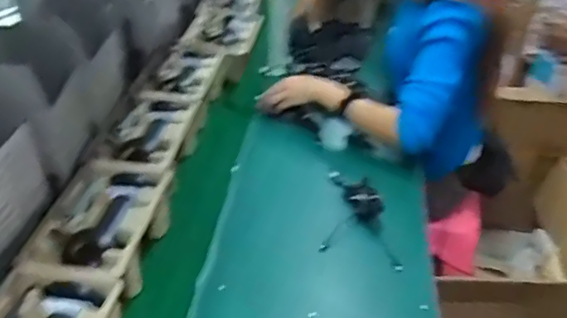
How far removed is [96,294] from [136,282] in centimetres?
8.7

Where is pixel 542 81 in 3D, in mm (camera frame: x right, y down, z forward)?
(1088, -326, 2272)

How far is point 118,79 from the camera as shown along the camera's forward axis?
3.177 ft

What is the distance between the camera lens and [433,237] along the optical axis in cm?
128.0

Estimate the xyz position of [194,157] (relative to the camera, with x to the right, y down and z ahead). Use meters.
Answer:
(-0.176, -0.002, 1.071)

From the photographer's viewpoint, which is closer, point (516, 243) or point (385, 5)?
point (385, 5)

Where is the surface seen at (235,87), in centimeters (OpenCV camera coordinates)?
(-11.6, -17.1, 128.8)

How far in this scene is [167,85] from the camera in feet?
3.482

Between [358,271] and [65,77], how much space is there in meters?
0.573

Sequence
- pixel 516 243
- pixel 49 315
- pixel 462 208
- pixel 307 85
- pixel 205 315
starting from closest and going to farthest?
pixel 49 315 < pixel 205 315 < pixel 307 85 < pixel 462 208 < pixel 516 243

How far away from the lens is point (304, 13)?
1432mm

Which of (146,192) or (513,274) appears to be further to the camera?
(513,274)

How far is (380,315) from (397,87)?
1.904 ft

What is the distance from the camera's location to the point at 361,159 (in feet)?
3.381

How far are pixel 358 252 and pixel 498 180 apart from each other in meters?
0.612

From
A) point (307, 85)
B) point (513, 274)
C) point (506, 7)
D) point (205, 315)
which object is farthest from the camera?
point (506, 7)

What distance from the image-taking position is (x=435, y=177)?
1187 mm

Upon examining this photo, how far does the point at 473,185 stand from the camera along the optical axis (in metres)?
1.269

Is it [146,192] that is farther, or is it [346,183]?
[346,183]

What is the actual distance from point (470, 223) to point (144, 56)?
840 millimetres

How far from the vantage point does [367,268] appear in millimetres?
826

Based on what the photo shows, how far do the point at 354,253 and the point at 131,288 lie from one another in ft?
1.106

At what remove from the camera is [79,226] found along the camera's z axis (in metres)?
0.774
